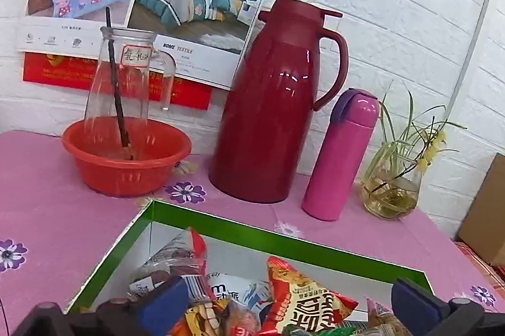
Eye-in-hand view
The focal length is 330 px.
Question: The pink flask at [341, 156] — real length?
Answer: 20.4 cm.

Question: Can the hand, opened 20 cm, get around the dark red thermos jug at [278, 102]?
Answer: Yes.

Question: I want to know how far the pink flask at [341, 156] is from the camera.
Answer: 46.8 cm.

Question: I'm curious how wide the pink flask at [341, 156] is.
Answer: 6.2 cm.

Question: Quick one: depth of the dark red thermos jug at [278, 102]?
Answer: 45.2 cm.

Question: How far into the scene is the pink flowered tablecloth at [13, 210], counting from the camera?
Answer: 29.6 cm.

